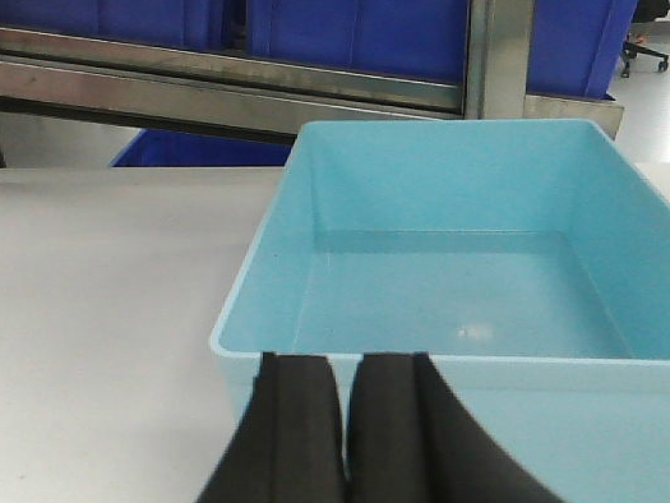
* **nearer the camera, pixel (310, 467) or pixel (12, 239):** pixel (310, 467)
